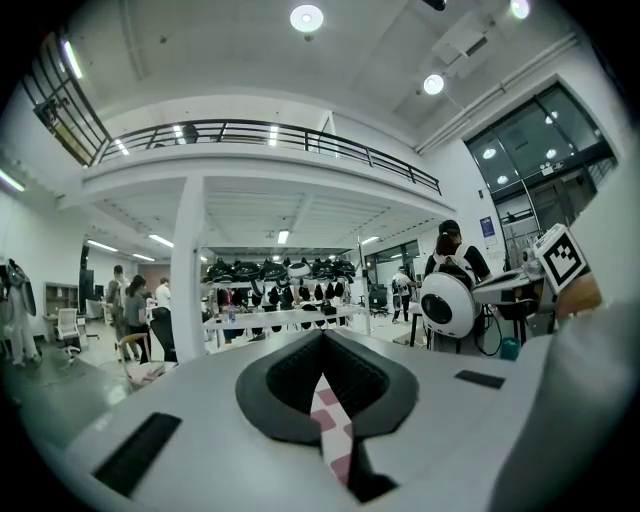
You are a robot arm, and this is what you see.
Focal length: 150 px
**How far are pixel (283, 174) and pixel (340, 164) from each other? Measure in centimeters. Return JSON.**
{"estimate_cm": 81.0}

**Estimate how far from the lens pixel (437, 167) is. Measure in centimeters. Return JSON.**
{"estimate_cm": 361.1}

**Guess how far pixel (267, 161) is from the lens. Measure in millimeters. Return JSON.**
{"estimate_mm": 1642}

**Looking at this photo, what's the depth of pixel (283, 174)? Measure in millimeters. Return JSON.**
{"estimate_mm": 1691}

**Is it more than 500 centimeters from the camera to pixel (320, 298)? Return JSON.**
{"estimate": false}

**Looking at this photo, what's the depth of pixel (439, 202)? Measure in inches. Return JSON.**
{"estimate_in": 113.0}

